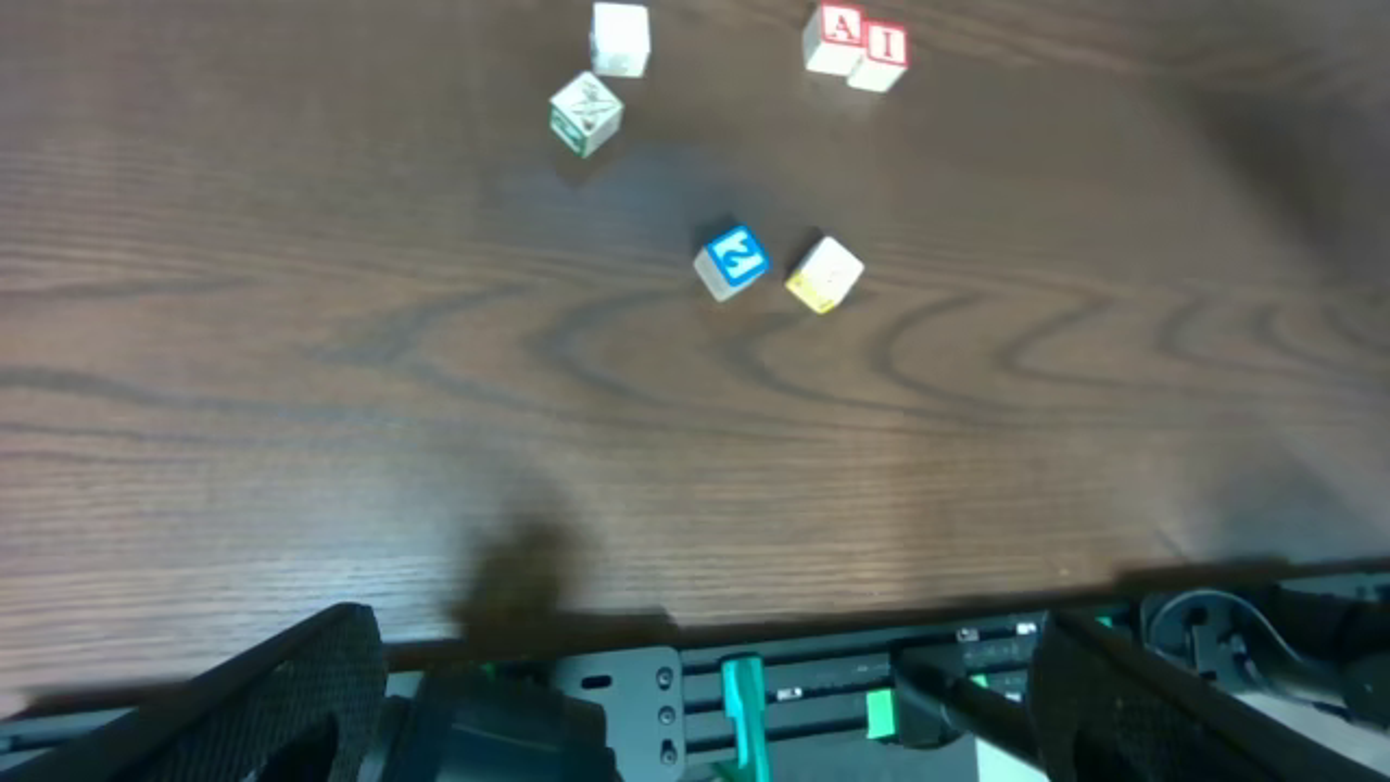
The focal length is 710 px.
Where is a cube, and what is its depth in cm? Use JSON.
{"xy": [730, 261], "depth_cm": 40.7}
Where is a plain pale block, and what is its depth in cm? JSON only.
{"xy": [832, 35], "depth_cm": 44.8}
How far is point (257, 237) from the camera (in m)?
0.377
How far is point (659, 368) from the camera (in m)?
0.420
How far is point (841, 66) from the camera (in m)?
0.469
